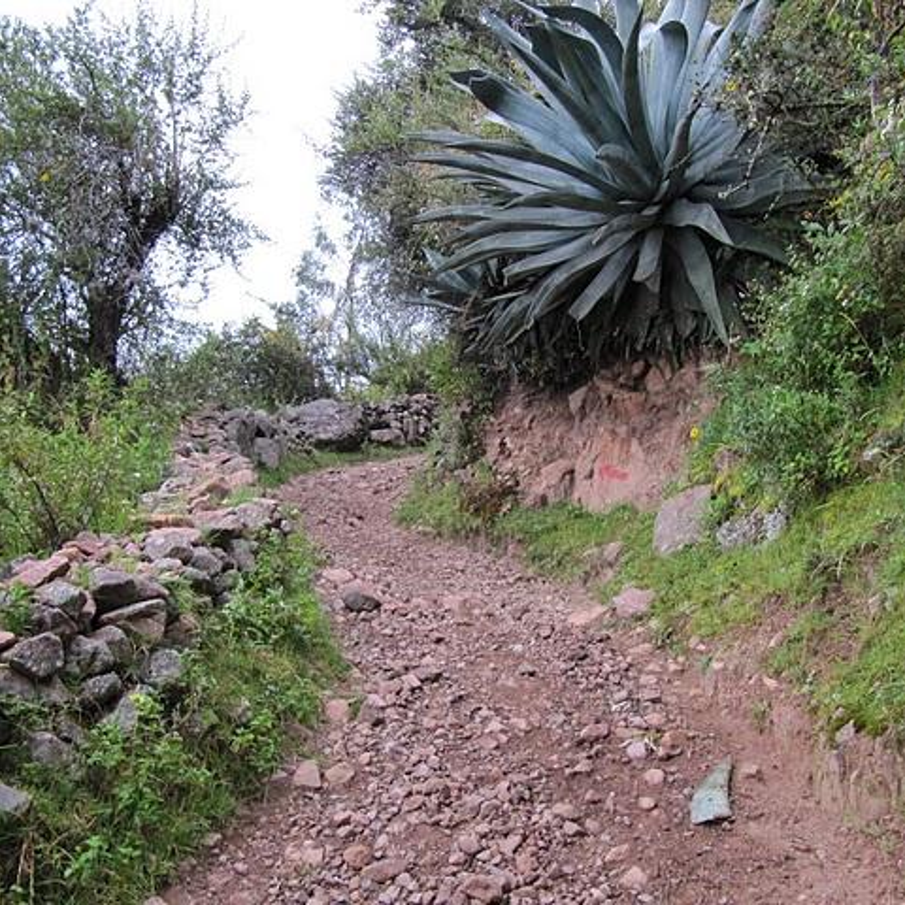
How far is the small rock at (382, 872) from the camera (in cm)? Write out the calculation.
Edge pixels: (364, 879), (405, 862)
Real size ≈ 12.2 cm
Size in pixels = √((405 - 364)² + (879 - 862)²) = 44 px
Focal length ≈ 800 px
Depth = focal length × real size / size in pixels = 800 × 12.2 / 44 = 221.8 cm
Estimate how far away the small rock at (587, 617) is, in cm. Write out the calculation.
Edge pixels: (567, 622), (608, 609)
Real size ≈ 19.9 cm
Size in pixels = √((608 - 567)² + (622 - 609)²) = 43 px
Depth = focal length × real size / size in pixels = 800 × 19.9 / 43 = 370.2 cm
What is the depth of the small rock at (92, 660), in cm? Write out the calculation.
Edge pixels: (65, 659), (115, 659)
Real size ≈ 15.2 cm
Size in pixels = 115 - 65 = 50 px
Depth = focal length × real size / size in pixels = 800 × 15.2 / 50 = 243.2 cm
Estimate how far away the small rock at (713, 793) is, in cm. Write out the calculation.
Edge pixels: (717, 763), (717, 822)
Real size ≈ 17.3 cm
Size in pixels = 822 - 763 = 59 px
Depth = focal length × real size / size in pixels = 800 × 17.3 / 59 = 234.6 cm
